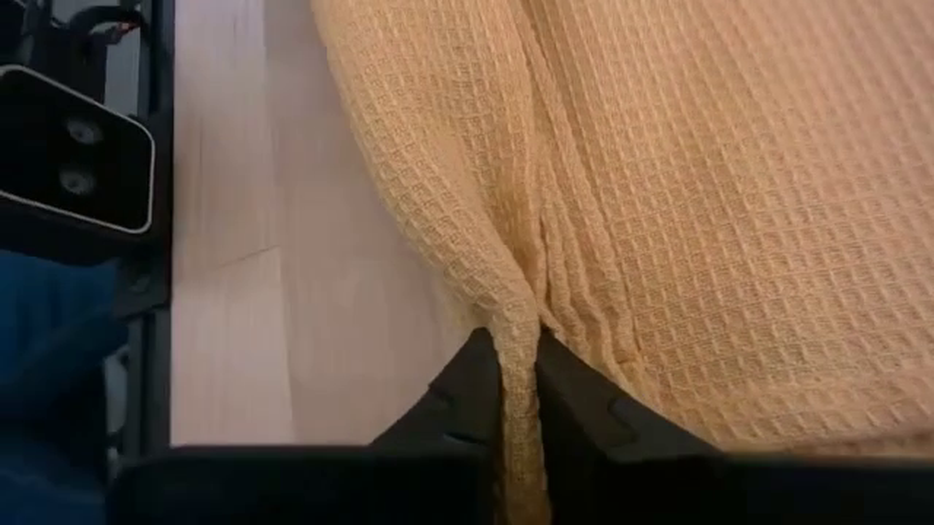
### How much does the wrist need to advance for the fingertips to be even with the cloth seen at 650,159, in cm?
Around 0.9 cm to go.

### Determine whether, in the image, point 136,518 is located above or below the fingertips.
Point 136,518 appears below the fingertips in the image.

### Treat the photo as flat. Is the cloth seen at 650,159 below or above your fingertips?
In the photo, the cloth seen at 650,159 is above the fingertips.

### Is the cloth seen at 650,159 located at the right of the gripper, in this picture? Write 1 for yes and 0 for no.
1

